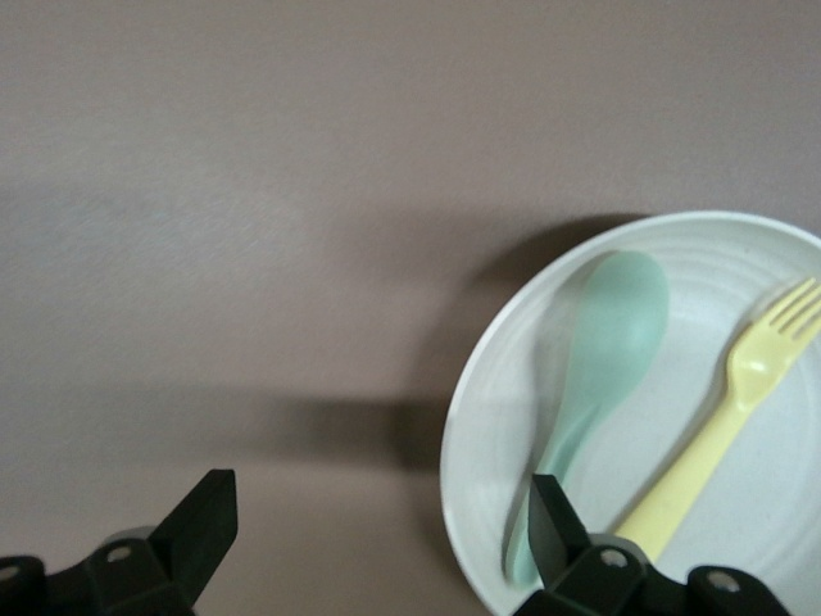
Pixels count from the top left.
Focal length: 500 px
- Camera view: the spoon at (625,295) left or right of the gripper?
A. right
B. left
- A
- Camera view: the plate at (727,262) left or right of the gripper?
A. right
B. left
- A
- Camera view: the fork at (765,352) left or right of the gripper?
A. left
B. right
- B
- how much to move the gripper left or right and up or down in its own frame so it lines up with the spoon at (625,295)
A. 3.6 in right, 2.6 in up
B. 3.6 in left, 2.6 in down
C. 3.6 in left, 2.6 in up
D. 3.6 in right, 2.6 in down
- A
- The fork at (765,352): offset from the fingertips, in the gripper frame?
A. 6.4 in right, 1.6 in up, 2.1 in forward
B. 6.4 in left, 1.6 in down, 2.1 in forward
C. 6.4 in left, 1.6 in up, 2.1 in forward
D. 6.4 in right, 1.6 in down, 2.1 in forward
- A
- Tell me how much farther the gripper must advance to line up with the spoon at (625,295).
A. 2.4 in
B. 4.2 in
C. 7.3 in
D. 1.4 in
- D
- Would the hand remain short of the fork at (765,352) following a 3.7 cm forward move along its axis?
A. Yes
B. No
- A
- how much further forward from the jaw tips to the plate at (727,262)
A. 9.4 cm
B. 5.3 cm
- B
